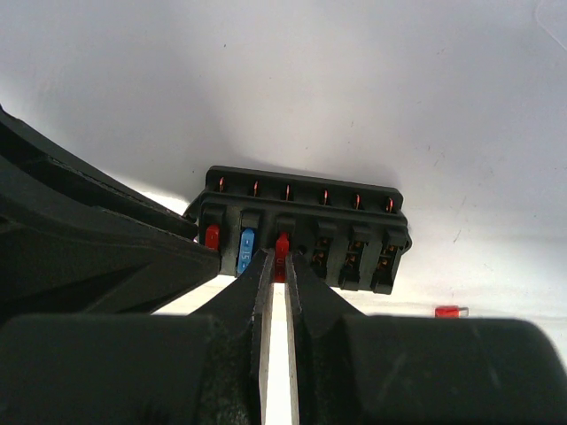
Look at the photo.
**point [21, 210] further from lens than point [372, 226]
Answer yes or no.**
No

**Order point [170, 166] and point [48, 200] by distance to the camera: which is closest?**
point [48, 200]

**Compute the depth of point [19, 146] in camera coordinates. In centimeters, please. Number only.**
9.5

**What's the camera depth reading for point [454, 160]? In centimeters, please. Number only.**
15.8

